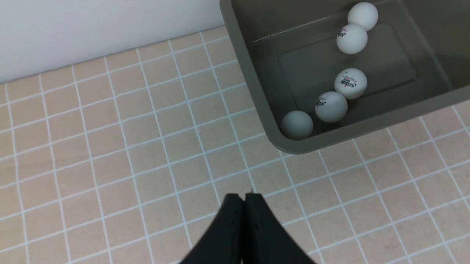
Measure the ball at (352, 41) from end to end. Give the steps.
Physical span ≈ 3.8 cm
Endpoints: (352, 24), (352, 54)
Span in the image = 54 - 24 = 30 px
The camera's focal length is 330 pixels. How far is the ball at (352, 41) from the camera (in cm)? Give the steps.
Distance = focal length * physical span / span in the image = 330 * 3.8 / 30 = 41.8 cm
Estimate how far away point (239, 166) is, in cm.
43.0
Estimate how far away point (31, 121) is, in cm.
46.1
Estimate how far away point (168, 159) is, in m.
0.436
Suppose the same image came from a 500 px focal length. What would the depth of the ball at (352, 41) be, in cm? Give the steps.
Distance = focal length * physical span / span in the image = 500 * 3.8 / 30 = 63.3 cm
